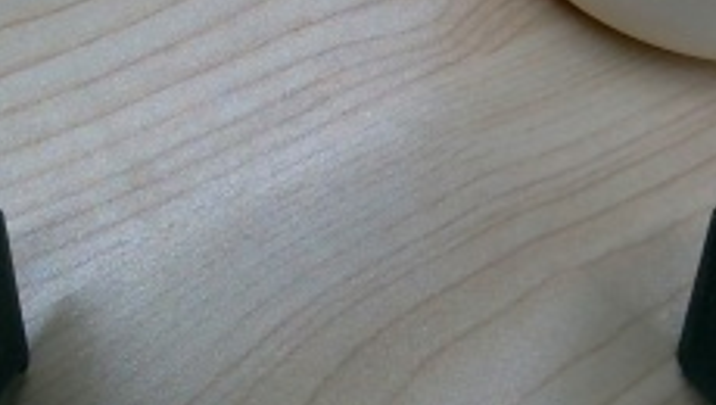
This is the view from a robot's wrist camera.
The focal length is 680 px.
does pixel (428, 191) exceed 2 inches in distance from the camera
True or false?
True.
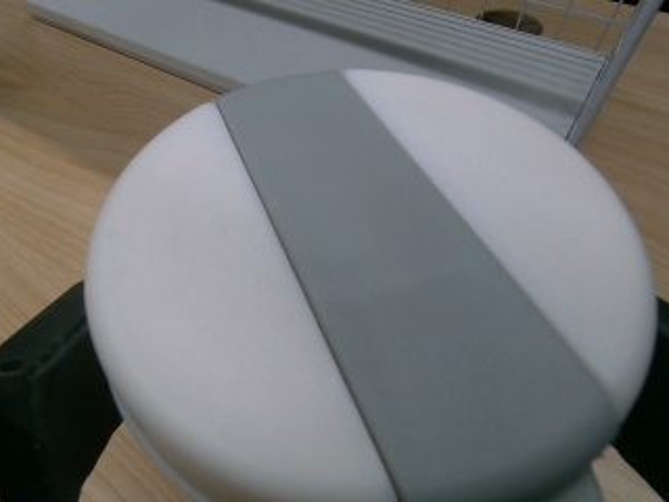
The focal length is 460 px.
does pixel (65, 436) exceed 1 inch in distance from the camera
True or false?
True.
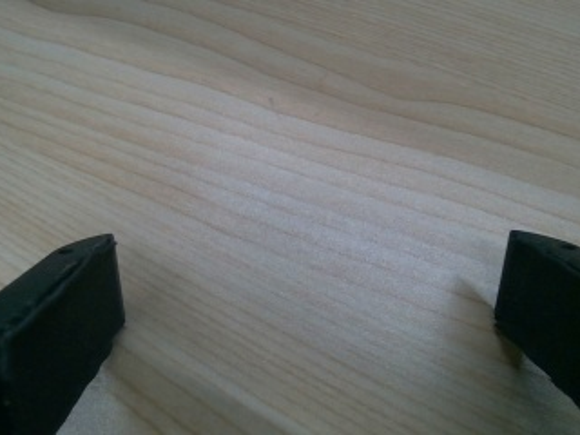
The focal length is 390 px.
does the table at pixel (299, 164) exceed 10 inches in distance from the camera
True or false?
False.
